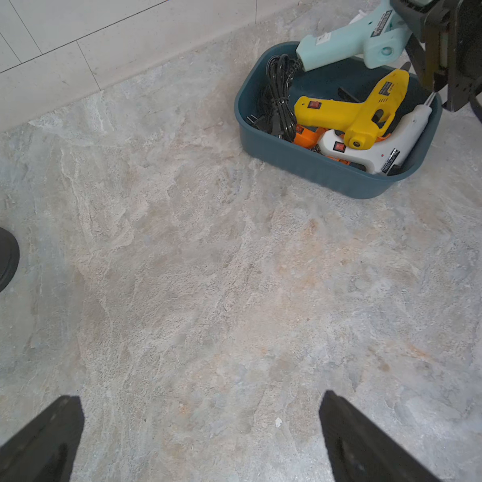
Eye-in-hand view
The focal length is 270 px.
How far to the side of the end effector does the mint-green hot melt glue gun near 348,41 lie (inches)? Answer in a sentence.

To line the gripper up with the mint-green hot melt glue gun near 348,41, it needs to move 7.1 inches right.

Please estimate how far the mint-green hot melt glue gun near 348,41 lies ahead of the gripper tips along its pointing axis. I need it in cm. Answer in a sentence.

The along-axis distance from the fingertips to the mint-green hot melt glue gun near 348,41 works out to 34.5 centimeters.

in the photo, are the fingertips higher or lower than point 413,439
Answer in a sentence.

In the photo, the fingertips appear higher than point 413,439.

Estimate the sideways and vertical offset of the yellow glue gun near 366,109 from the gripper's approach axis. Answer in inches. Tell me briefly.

Move 8.4 inches right and 3.3 inches up.

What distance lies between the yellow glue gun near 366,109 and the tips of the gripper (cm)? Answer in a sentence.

The Euclidean distance from the gripper fingertips to the yellow glue gun near 366,109 is 39.9 centimeters.

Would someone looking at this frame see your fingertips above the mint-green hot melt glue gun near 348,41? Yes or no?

No.

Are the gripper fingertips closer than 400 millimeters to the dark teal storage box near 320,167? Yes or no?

Yes

